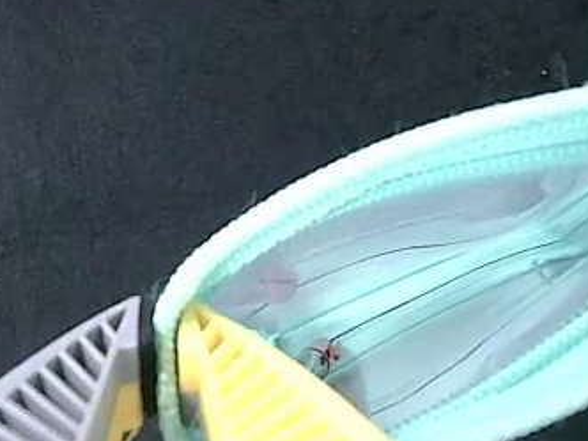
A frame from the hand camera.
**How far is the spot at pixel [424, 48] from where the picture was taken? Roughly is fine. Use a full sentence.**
Seen from the camera, the spot at pixel [424, 48] lies at a depth of 315 mm.

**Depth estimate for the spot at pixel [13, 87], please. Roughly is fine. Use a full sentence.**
The camera is separated from the spot at pixel [13, 87] by 314 mm.

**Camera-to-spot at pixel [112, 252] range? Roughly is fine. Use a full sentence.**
The distance from the camera to the spot at pixel [112, 252] comes out to 304 mm.

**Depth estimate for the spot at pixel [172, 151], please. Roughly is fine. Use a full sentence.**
From the viewpoint of this photo, the spot at pixel [172, 151] is 310 mm away.

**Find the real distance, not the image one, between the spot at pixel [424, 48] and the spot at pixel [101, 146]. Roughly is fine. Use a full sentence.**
The real-world distance between the spot at pixel [424, 48] and the spot at pixel [101, 146] is approximately 130 mm.

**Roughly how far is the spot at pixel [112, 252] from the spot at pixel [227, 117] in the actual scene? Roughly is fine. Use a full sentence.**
distance from the spot at pixel [112, 252] to the spot at pixel [227, 117] is roughly 69 mm

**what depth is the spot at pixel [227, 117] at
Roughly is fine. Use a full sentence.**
The spot at pixel [227, 117] sits 312 mm from the camera.

